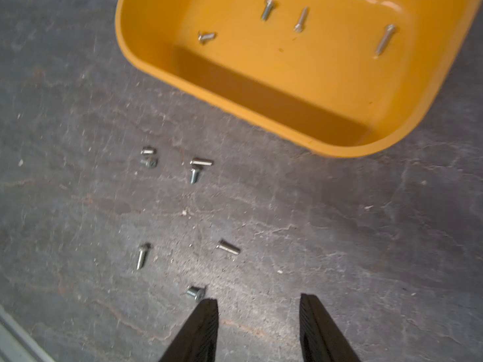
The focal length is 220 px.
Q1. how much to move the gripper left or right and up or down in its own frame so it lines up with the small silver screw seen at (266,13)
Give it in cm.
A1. Right: 1 centimetre, up: 14 centimetres.

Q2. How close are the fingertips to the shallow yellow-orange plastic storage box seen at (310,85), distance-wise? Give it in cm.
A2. 19 centimetres.

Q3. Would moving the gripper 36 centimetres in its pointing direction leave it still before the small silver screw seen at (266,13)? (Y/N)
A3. N.

